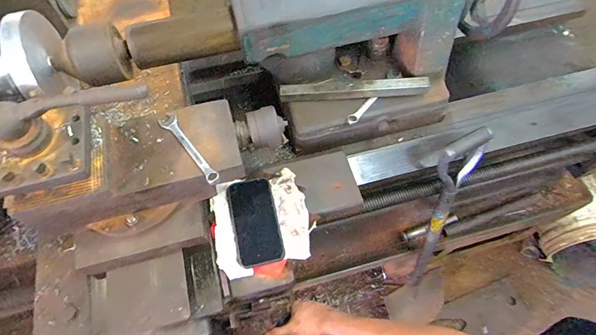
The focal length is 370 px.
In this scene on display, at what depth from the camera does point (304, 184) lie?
0.71 metres

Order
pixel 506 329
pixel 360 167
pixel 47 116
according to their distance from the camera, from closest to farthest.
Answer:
pixel 47 116
pixel 360 167
pixel 506 329

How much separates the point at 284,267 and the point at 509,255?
1.30 m

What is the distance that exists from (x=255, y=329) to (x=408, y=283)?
0.72 metres

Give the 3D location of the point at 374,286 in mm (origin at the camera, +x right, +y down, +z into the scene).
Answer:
(299, 467, 1442)

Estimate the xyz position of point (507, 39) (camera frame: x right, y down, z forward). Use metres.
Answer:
(0.565, -0.346, 0.994)

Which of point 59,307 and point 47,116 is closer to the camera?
point 47,116

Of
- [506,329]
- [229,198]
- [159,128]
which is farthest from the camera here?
[506,329]

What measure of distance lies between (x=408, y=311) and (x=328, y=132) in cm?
85.5

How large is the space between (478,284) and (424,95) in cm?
102.1

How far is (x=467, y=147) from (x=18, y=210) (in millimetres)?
760

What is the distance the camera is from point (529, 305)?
145.8 cm

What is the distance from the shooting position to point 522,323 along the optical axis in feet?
4.64

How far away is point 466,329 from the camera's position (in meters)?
1.40

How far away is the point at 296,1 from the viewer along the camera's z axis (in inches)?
24.43

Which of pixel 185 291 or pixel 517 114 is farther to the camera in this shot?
pixel 517 114

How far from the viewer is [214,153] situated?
583 mm

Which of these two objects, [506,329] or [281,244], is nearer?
[281,244]

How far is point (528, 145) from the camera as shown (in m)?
0.90

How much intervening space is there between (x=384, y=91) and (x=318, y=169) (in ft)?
0.68

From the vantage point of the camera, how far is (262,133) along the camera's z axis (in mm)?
599

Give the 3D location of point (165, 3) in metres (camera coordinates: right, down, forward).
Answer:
(-0.316, -0.392, 0.882)

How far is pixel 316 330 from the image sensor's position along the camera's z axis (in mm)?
637
